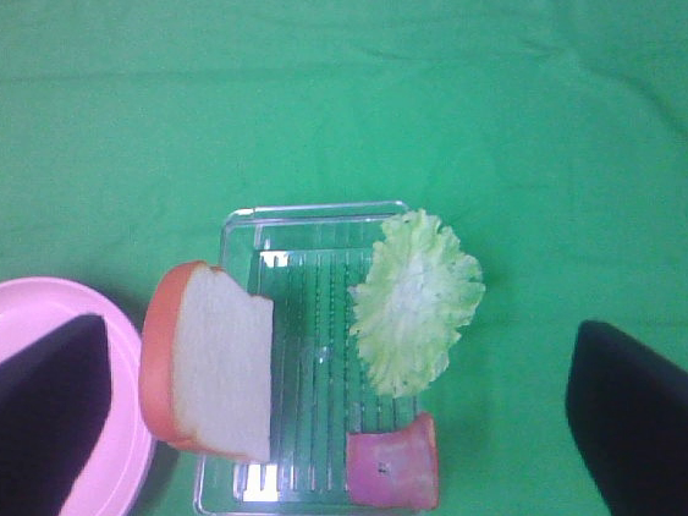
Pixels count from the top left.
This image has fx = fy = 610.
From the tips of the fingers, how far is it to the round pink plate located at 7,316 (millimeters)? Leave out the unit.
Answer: 429
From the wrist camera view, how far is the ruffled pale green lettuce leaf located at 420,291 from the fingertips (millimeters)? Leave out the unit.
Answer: 261
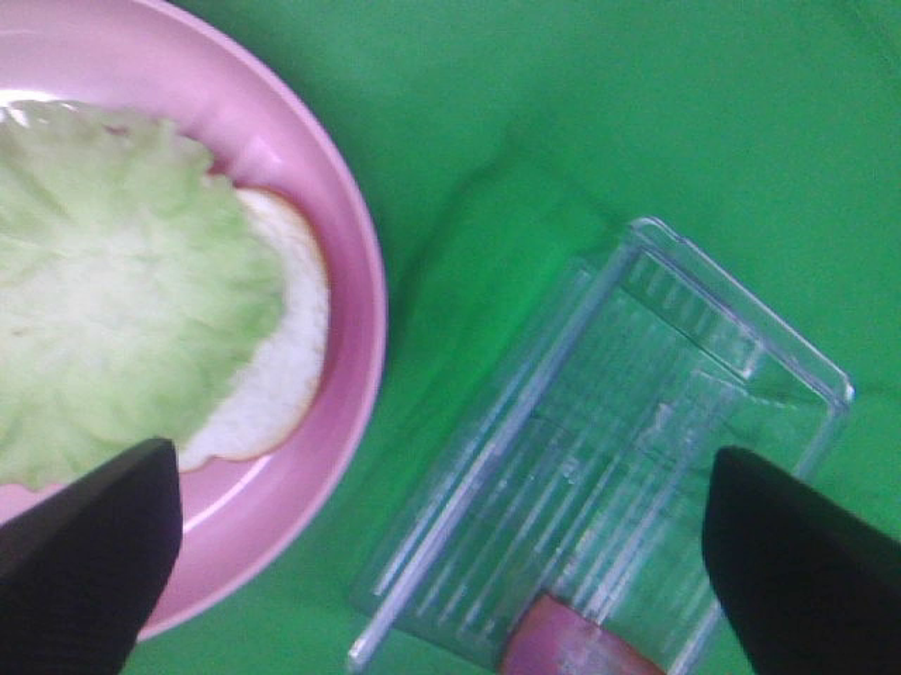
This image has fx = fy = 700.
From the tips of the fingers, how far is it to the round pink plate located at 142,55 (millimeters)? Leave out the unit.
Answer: 177
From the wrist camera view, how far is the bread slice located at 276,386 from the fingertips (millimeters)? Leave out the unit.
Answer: 127
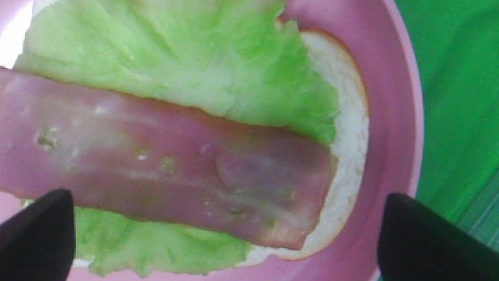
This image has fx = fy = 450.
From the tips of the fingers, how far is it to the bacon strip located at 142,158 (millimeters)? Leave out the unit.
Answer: 48
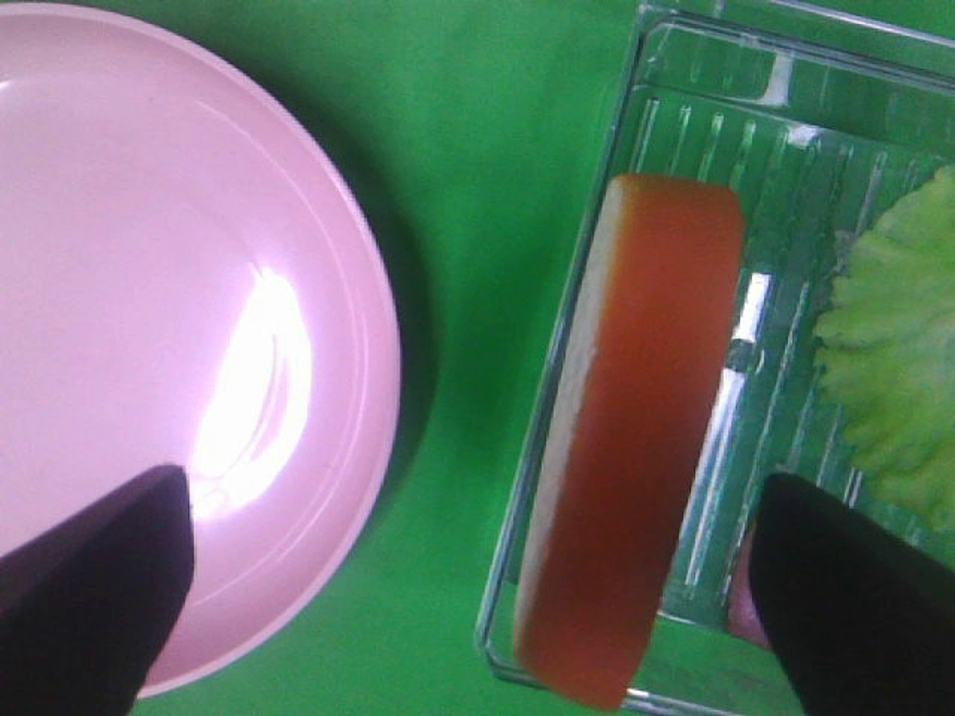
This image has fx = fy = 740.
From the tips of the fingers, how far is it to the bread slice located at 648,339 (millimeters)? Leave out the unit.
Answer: 40
